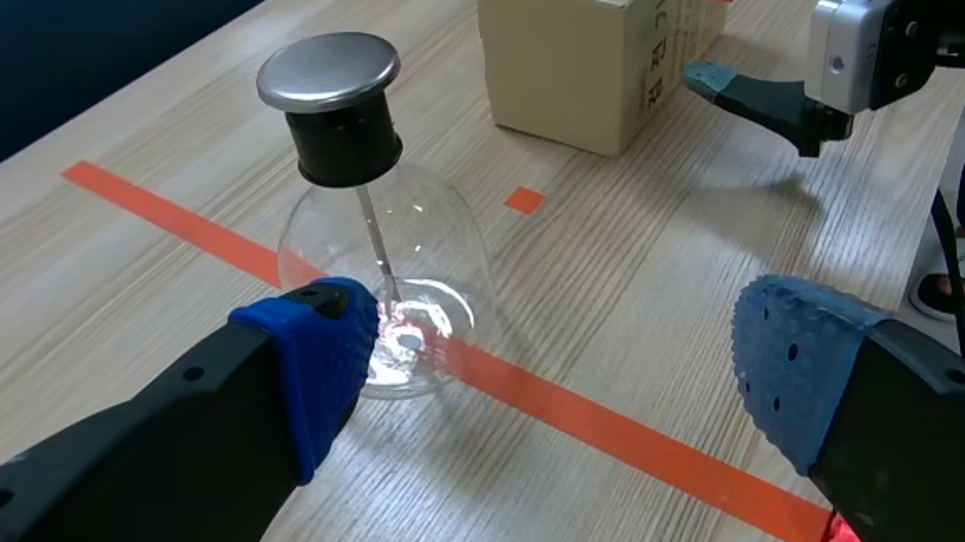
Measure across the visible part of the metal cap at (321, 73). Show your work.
Actual size ≈ 4.8 cm
Edge pixels: (259, 88), (397, 56)
Size in the image = √((397 − 259)² + (88 − 56)²) = 142 px
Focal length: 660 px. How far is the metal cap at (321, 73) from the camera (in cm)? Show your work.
Distance from the camera = focal length × actual size ÷ size in the image = 660 × 4.8 ÷ 142 = 22.3 cm
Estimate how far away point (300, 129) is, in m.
0.228
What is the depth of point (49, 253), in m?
0.417
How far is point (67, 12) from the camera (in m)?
0.559
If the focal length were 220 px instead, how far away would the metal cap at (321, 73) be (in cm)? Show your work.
Distance from the camera = focal length × actual size ÷ size in the image = 220 × 4.8 ÷ 142 = 7.4 cm
